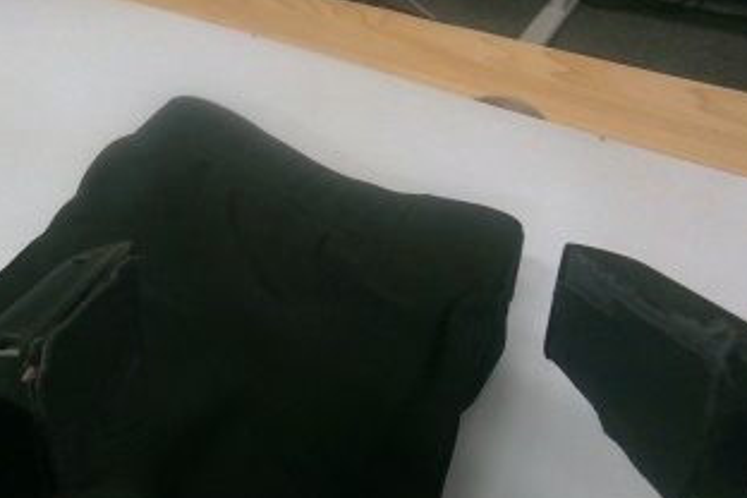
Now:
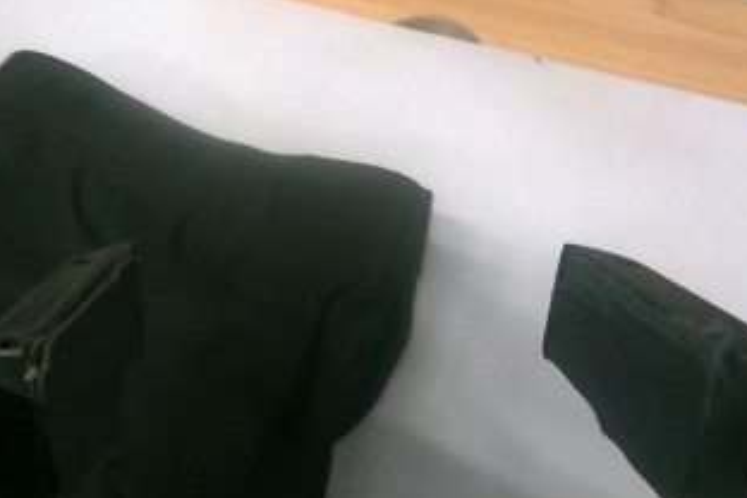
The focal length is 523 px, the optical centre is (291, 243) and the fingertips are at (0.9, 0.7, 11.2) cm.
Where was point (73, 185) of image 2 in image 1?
[230, 204]
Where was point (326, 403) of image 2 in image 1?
[453, 379]
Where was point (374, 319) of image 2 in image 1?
[486, 324]
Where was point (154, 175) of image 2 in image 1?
[303, 203]
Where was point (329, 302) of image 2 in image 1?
[449, 307]
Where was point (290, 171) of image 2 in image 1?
[412, 205]
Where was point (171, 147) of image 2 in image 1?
[312, 180]
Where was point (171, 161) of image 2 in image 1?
[312, 191]
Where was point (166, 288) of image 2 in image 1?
[311, 289]
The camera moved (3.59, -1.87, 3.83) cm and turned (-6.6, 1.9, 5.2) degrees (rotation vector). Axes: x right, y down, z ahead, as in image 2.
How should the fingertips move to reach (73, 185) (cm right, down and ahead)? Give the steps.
Same point in image 1: (230, 204)
Lens distortion: small
Without the rotation = (230, 204) rotated by (6.6, -1.9, -5.2) degrees = (205, 149)
Disparity in x = 205 − 73 = 132 px
Pixels from centre = 205 − 291 = -86 px
Depth = (focal length × move right − pixels from centre × move ahead) / disparity = (523 × 3.59 − (-86) × 3.83) / 132 = (1877.57 − (-329.38)) / 132 = 2206.95 / 132 = 16.7 cm
Right of the camera = (x − centre x) × depth / focal length = (73 − 291) × 16.7 / 523 = -7.0 cm
Down from the camera = (y − centre y) × depth / focal length = (185 − 243) × 16.7 / 523 = -1.9 cm
From the fingertips = (right, down, depth) − fingertips = (-7.0, -1.9, 16.7) − (0.9, 0.7, 11.2) = (-7.9, -2.6, 5.5) cm
If I closed now, would that point be between the fingertips? no
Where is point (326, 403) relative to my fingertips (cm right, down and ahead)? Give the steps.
Same point in image 1: (453, 379)
Lens distortion: small
Without the rotation = (453, 379) rotated by (6.6, -1.9, -5.2) degrees = (440, 301)
Disparity in x = 440 − 326 = 114 px
Pixels from centre = 440 − 291 = 149 px
Depth = (focal length × move right − pixels from centre × move ahead) / disparity = (523 × 3.59 − 149 × 3.83) / 114 = (1877.57 − 570.67) / 114 = 1306.9 / 114 = 11.5 cm
Right of the camera = (x − centre x) × depth / focal length = (326 − 291) × 11.5 / 523 = 0.8 cm
Down from the camera = (y − centre y) × depth / focal length = (403 − 243) × 11.5 / 523 = 3.5 cm
From the fingertips = (right, down, depth) − fingertips = (0.8, 3.5, 11.5) − (0.9, 0.7, 11.2) = (-0.1, 2.8, 0.3) cm
If I closed now, would that point be between the fingertips? no
